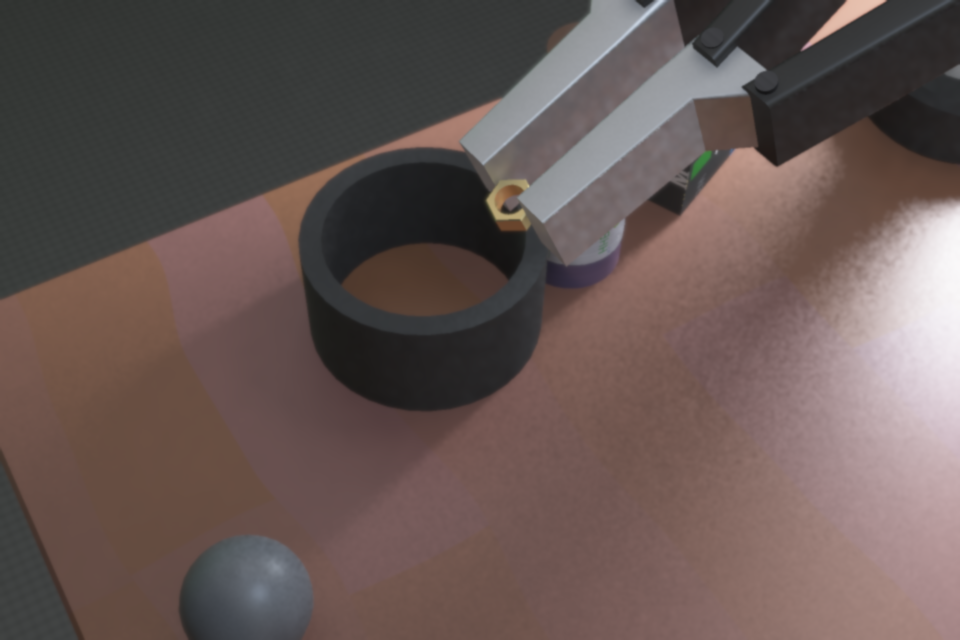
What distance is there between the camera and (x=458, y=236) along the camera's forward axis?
0.533 meters

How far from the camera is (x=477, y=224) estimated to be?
0.522 metres

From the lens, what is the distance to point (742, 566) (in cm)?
45.1

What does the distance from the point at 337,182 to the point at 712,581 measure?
0.203m

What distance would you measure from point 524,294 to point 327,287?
0.232 feet

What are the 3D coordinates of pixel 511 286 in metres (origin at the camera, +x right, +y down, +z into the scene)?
(0.011, -0.012, 0.465)

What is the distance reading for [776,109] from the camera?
0.252m

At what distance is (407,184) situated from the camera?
0.511 metres

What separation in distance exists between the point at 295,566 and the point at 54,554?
9.7 centimetres

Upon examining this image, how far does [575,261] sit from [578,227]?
0.246 m

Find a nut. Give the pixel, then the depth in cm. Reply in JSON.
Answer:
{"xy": [500, 197], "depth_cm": 27.5}

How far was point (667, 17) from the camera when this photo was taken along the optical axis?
0.893ft

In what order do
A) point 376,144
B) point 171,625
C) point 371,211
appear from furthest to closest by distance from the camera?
point 376,144, point 371,211, point 171,625

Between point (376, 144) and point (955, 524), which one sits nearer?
point (955, 524)

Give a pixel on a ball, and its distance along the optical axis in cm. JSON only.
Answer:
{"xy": [246, 592], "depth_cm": 39.7}

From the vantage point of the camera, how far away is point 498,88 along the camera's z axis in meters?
1.651

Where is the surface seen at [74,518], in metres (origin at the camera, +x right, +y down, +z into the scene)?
(-0.144, 0.070, 0.458)

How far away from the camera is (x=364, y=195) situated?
50.4 centimetres
